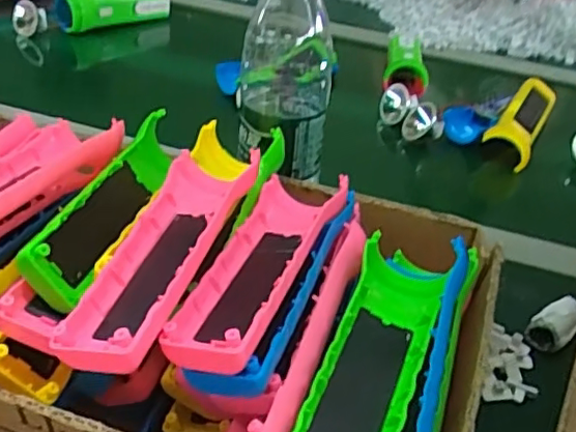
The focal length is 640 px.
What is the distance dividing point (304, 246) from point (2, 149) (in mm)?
203

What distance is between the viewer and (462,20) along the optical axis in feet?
3.38

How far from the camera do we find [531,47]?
3.192ft

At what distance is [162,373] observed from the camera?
335 millimetres

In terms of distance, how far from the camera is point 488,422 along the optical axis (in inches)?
15.90

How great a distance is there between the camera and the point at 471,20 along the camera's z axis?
1022 mm

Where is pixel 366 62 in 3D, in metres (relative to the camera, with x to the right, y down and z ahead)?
(0.121, -0.238, 0.993)

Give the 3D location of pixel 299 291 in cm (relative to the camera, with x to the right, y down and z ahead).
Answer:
(0.6, 3.8, 32.2)

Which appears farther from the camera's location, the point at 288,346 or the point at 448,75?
the point at 448,75

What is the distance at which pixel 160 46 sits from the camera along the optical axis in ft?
3.24

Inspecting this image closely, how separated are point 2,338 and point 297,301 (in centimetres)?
14.3

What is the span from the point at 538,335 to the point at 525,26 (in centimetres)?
69.9

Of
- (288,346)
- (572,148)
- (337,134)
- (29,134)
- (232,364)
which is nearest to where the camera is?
(232,364)

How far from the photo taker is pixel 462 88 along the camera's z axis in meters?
1.06

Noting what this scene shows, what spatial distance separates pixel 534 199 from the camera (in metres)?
0.73

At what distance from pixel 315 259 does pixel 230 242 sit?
0.05m

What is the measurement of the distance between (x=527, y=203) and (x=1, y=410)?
23.79 inches

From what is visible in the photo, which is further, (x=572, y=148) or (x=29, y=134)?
(x=572, y=148)

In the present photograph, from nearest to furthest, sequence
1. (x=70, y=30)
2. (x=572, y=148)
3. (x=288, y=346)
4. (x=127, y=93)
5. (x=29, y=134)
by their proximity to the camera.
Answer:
(x=288, y=346) → (x=29, y=134) → (x=572, y=148) → (x=70, y=30) → (x=127, y=93)

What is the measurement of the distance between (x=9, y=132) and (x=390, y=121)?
439 mm

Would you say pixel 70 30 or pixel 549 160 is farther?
pixel 70 30

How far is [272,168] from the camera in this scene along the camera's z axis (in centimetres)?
41.6

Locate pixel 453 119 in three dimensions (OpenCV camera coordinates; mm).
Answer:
(183, -107, 709)
